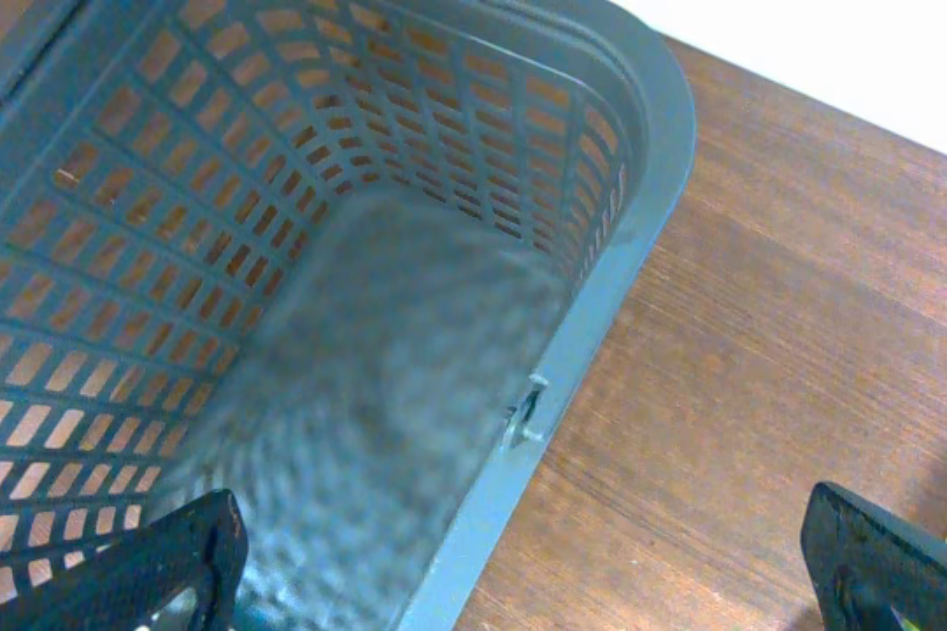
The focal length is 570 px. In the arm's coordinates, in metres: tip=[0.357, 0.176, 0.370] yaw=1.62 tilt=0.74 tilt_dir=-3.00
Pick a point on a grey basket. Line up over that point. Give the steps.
Grey basket: pixel (321, 200)
Where the gripper would land: (563, 487)
Offset right in the image: about -0.202 m
Offset up in the image: about 0.230 m
Image right, in the arm's axes = (cos(yaw), sin(yaw)) = (cos(1.62), sin(1.62)) = (-0.049, 0.999)
Image up, in the arm's axes = (-sin(yaw), cos(yaw)) = (-0.999, -0.049)
Move = offset right * image right + offset up * image up = -0.202 * (-0.049, 0.999) + 0.230 * (-0.999, -0.049) = (-0.220, -0.213) m
Goal = tip + move = (0.357, 0.176) + (-0.220, -0.213) = (0.137, -0.037) m
Length of the move = sqrt((-0.220)^2 + (-0.213)^2) = 0.306 m
Lined up already (within 0.02 m)? 0.306 >= 0.02, so no
